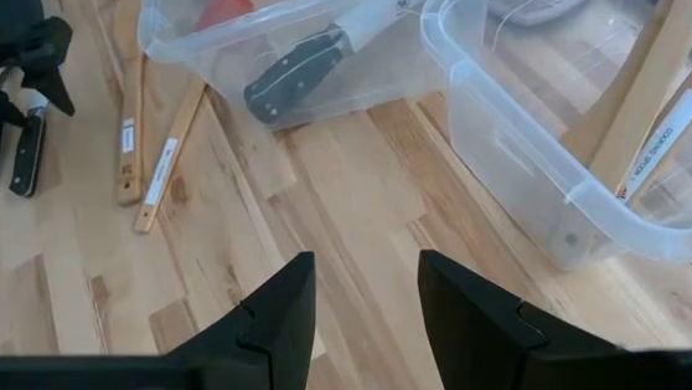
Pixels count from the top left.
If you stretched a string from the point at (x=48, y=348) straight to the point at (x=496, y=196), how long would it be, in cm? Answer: 42.2
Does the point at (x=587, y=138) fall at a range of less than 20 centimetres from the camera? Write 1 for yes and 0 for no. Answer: 0
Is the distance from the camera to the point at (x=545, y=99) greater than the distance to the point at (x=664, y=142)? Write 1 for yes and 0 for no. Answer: 1
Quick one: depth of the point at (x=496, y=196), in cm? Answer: 33.6
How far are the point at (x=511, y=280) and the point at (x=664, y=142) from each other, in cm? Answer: 13.8
